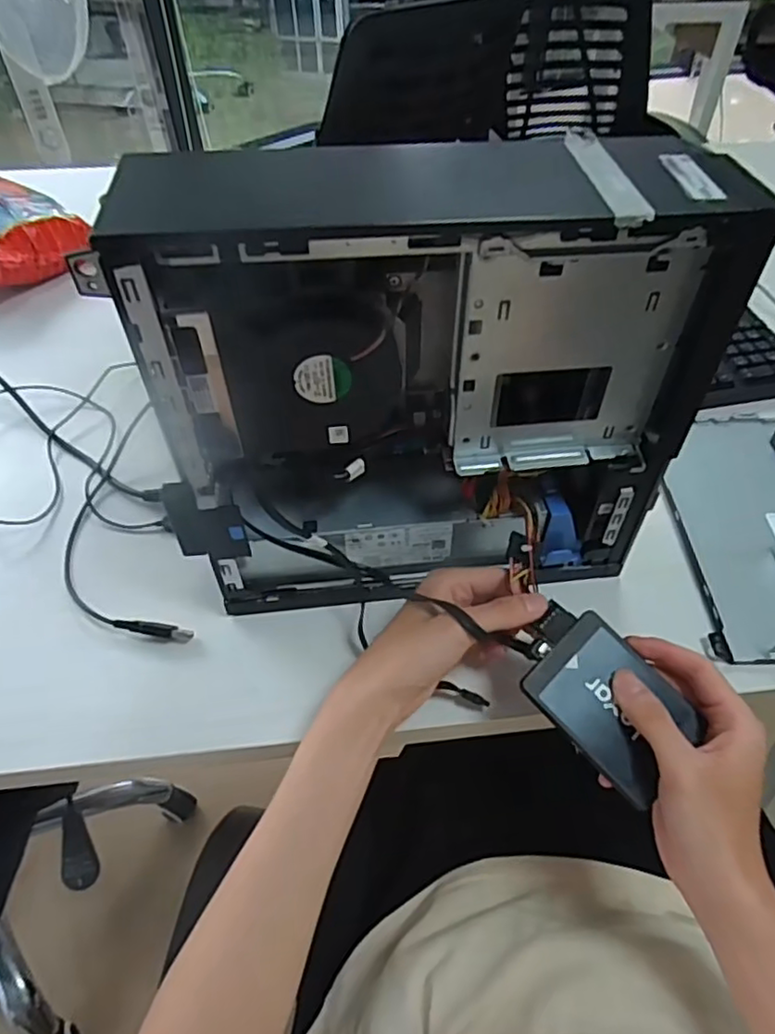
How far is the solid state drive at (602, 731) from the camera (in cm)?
38.7
